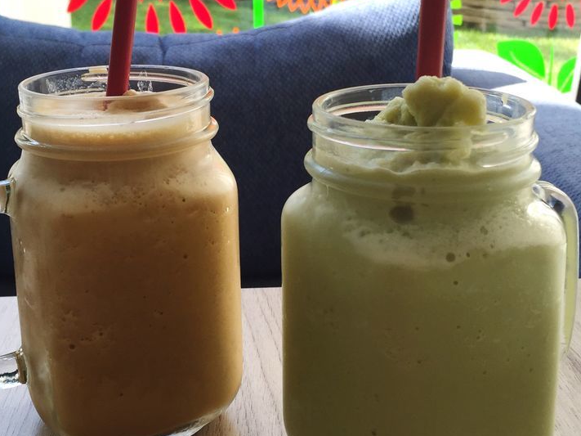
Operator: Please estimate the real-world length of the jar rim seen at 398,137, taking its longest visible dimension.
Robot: Around 69 millimetres.
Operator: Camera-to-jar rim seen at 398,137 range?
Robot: Around 363 millimetres.
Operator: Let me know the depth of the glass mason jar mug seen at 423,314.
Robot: Around 356 millimetres.
